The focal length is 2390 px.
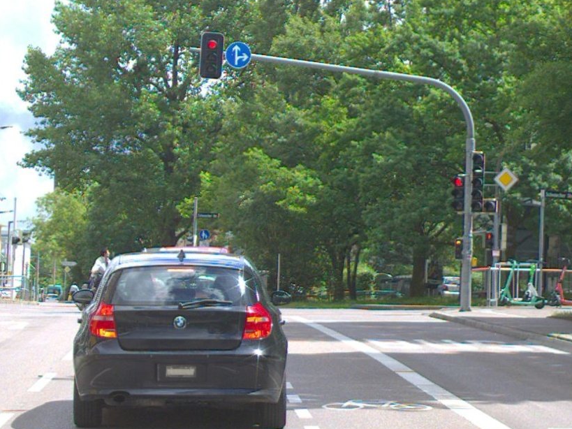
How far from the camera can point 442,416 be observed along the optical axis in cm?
2087

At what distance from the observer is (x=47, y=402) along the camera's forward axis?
21873 millimetres

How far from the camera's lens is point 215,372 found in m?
18.4

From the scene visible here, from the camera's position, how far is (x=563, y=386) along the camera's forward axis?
2560 cm

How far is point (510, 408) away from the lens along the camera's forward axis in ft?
72.7

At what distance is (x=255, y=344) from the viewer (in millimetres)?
18432

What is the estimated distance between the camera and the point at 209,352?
1828 centimetres
